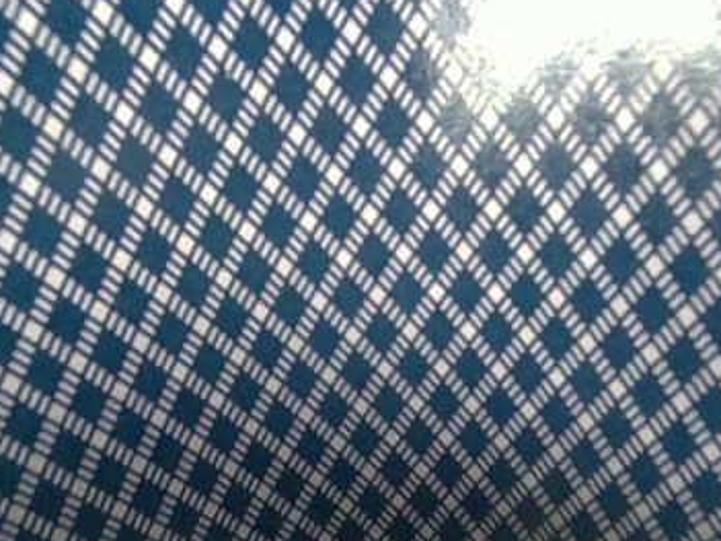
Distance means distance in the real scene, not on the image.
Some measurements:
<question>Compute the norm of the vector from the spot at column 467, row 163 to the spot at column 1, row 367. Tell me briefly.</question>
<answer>Roughly 3.6 cm.</answer>
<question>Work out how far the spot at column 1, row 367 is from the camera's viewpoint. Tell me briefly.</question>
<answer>Looks like 5.8 cm.</answer>
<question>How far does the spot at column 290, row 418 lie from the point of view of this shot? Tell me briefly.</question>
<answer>The spot at column 290, row 418 sits about 5.9 cm away.</answer>
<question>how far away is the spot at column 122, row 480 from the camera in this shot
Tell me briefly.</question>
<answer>The spot at column 122, row 480 sits about 6.1 cm away.</answer>
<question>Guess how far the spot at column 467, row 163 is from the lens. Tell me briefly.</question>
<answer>5.2 cm, roughly.</answer>
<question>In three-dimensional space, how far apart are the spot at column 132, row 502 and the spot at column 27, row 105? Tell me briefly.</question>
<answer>My estimate is 3.0 cm.</answer>
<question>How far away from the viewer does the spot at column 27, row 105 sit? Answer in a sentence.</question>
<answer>The camera is 5.2 cm from the spot at column 27, row 105.</answer>
